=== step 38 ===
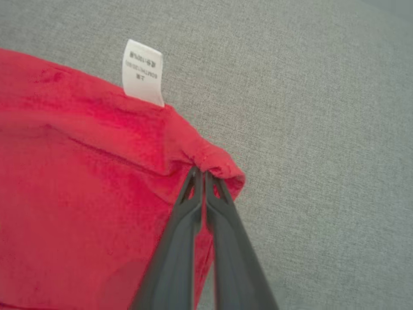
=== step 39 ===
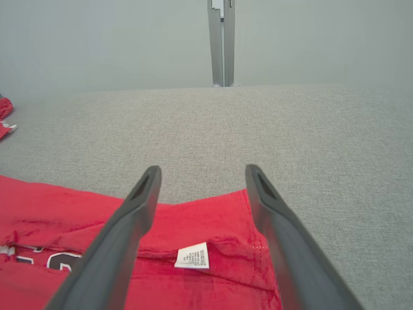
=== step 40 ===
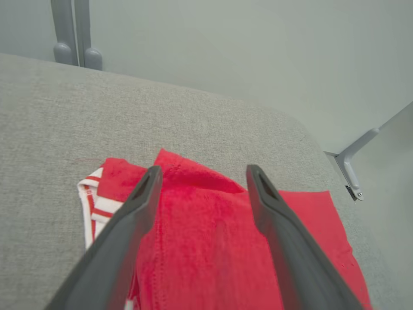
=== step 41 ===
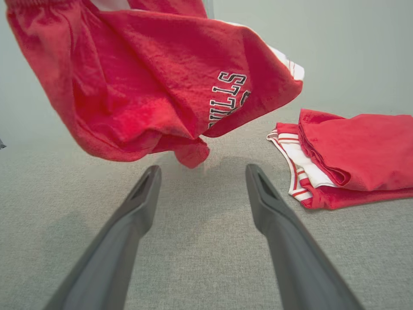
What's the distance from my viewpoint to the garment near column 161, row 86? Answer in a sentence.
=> The garment near column 161, row 86 is at a depth of 0.185 meters.
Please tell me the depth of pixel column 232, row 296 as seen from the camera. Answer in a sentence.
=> In camera coordinates, pixel column 232, row 296 has a depth of 0.187 meters.
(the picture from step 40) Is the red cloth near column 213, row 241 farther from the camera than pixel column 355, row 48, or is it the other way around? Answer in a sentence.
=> For the red cloth near column 213, row 241 versus pixel column 355, row 48, the deeper object is pixel column 355, row 48.
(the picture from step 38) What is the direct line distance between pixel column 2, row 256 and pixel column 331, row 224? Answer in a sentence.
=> From pixel column 2, row 256 to pixel column 331, row 224 it is 0.245 meters.
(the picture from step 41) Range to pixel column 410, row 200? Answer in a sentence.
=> Relative to the camera, pixel column 410, row 200 sits at a depth of 0.243 meters.
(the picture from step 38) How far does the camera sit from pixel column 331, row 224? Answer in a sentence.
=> The z-distance from the camera to pixel column 331, row 224 is 0.179 meters.
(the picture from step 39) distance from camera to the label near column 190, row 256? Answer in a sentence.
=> The distance from the camera to the label near column 190, row 256 is 0.174 meters.
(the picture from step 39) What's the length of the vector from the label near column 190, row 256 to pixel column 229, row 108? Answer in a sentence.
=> Taking depth into account, the label near column 190, row 256 and pixel column 229, row 108 are 0.275 meters apart.
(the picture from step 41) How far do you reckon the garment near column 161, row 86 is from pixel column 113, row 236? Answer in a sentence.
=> As the crow flies, the garment near column 161, row 86 to pixel column 113, row 236 is 0.146 meters.
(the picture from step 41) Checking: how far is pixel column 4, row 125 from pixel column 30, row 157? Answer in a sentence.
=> The direct distance between pixel column 4, row 125 and pixel column 30, row 157 works out to 0.686 meters.
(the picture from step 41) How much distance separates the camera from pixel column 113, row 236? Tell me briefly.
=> Pixel column 113, row 236 is at a depth of 0.068 meters.
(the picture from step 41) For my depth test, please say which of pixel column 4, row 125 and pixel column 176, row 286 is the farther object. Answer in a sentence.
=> Ranking pixel column 4, row 125 and pixel column 176, row 286 by depth, the farther comes out as pixel column 4, row 125.
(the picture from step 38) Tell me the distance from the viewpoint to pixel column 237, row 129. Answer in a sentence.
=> The range from the camera to pixel column 237, row 129 is 0.179 meters.
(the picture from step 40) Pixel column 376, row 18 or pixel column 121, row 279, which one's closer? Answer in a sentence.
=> Out of pixel column 121, row 279 and pixel column 376, row 18, closest to the camera is pixel column 121, row 279.
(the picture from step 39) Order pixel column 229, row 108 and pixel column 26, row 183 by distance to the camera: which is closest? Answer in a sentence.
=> Depth-wise, of pixel column 229, row 108 and pixel column 26, row 183, the nearer is pixel column 26, row 183.
